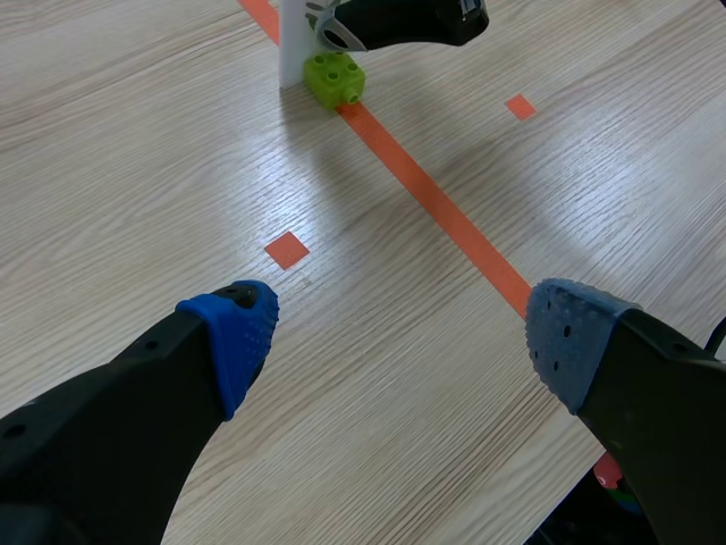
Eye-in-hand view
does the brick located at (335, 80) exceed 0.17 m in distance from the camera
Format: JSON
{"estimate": true}
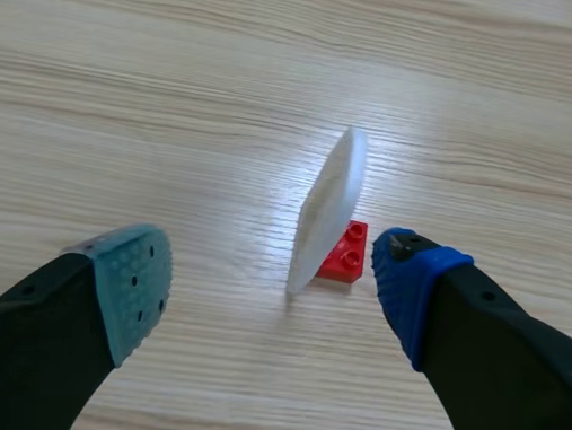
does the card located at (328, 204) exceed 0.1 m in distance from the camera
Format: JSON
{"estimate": true}
